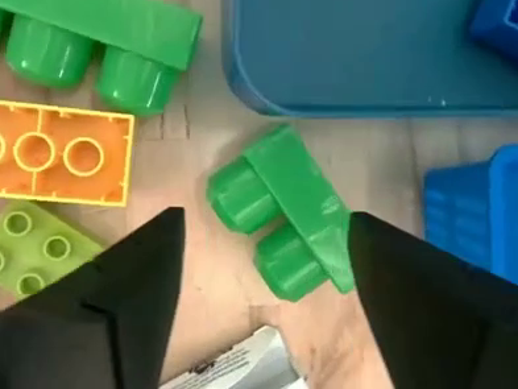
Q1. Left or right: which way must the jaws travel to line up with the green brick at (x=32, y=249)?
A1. left

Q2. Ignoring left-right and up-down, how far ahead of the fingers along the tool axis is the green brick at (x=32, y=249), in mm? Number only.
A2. 37

